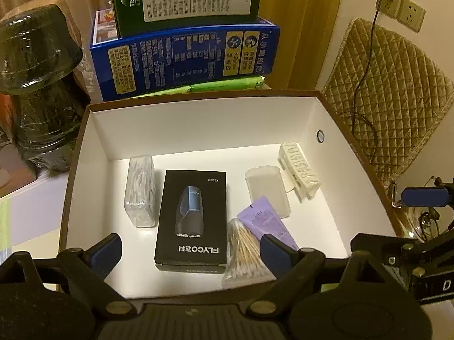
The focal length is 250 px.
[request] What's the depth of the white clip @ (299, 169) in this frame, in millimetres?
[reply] Maybe 330mm.
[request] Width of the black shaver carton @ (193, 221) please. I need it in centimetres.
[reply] 7.7cm or so.
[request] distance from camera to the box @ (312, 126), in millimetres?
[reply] Depth: 359mm.
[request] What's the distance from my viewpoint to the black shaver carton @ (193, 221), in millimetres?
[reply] Maybe 279mm.
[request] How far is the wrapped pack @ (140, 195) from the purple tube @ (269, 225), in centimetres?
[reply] Straight line: 16.0cm.
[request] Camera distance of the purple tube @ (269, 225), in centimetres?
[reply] 28.8cm.
